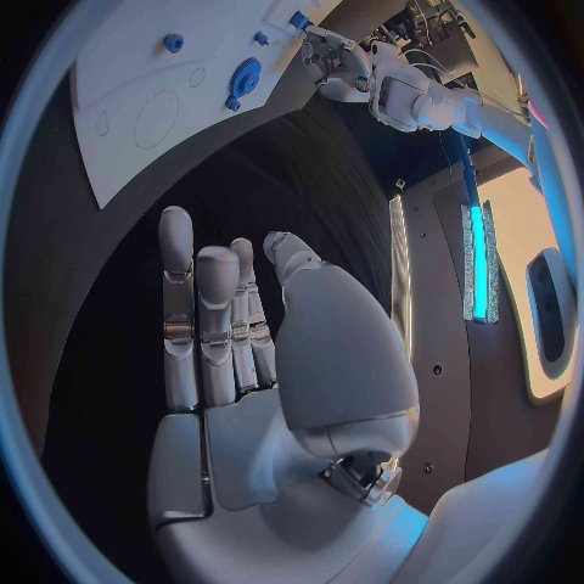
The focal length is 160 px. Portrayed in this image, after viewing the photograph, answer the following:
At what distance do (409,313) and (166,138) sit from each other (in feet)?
7.146

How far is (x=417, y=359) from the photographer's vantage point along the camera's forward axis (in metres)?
1.302

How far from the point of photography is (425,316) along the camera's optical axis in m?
1.404

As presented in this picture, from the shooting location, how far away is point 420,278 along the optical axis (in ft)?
5.324

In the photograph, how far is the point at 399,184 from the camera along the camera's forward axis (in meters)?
2.381

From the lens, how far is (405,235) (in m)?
2.066

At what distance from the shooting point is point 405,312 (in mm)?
1646

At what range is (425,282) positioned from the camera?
1.542 m

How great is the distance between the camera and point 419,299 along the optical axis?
1.545 metres

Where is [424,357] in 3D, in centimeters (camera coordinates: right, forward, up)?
(136.7, 125.5, -52.5)

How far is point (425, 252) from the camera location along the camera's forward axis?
167.3 centimetres

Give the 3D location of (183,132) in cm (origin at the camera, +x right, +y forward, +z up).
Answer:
(-15.2, 16.5, 18.6)

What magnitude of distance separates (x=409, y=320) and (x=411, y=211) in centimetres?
156.4

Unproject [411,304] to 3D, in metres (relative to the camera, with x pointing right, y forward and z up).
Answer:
(1.471, 1.610, -0.123)
